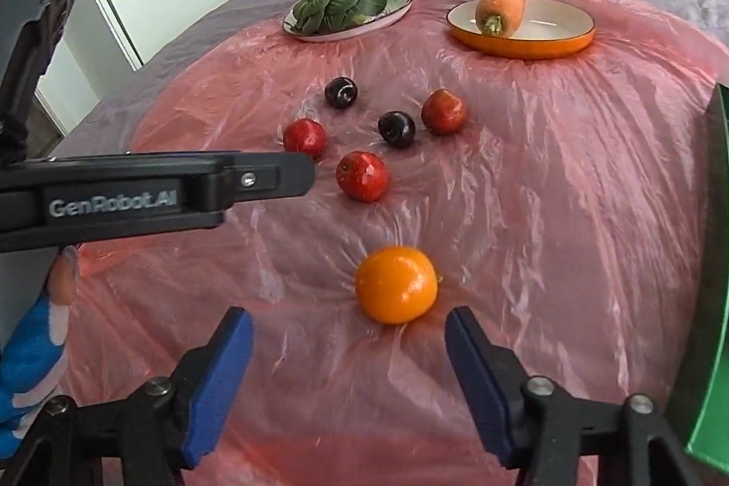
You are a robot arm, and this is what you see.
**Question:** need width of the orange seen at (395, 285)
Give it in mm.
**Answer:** 41 mm

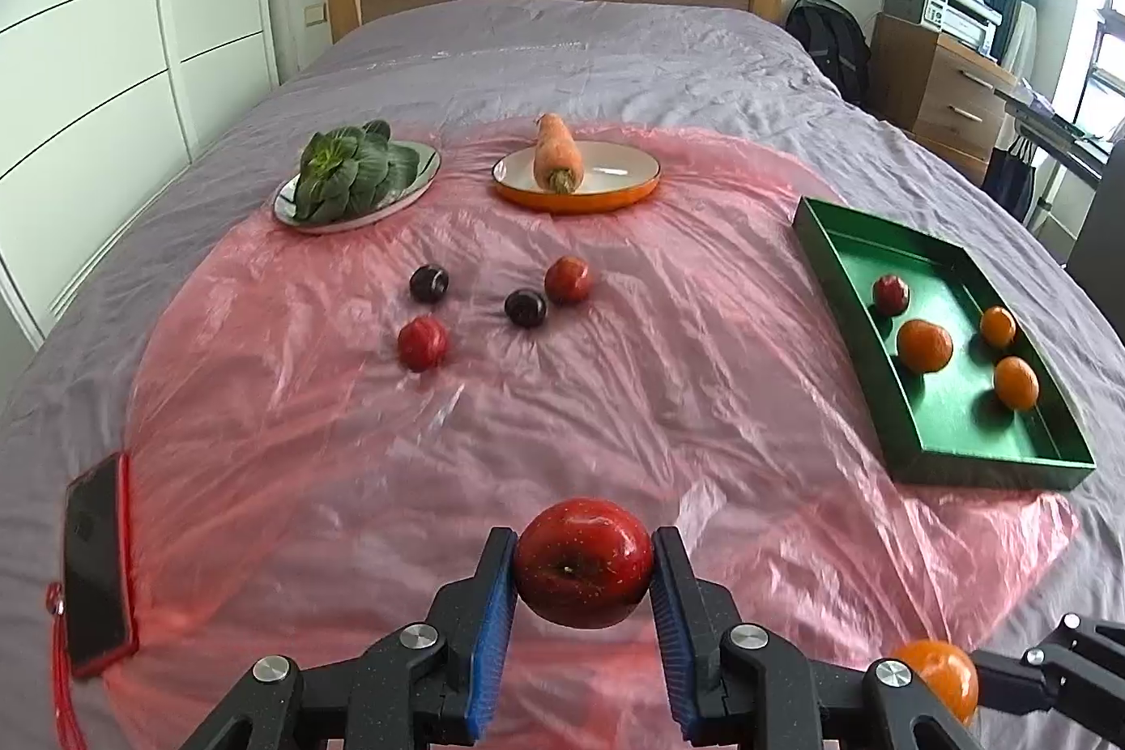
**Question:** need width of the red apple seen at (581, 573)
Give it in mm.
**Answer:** 30 mm

